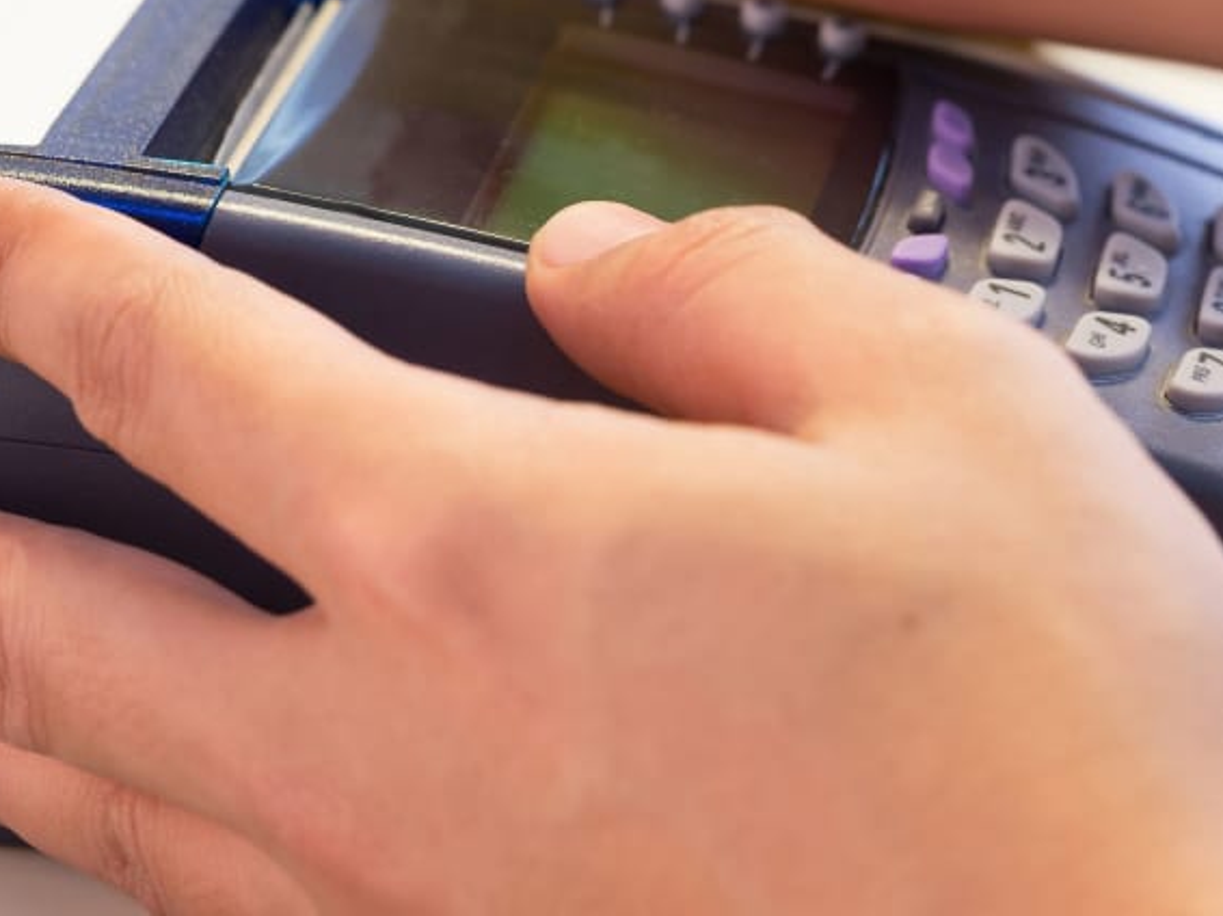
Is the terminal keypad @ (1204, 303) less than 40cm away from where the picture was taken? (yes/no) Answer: yes
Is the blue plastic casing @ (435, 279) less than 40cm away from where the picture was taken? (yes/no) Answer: yes
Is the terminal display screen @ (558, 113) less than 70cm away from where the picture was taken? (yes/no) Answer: yes
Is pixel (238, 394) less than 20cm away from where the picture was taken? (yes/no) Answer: no
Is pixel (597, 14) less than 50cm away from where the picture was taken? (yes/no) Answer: yes
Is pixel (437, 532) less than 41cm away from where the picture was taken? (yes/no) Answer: yes
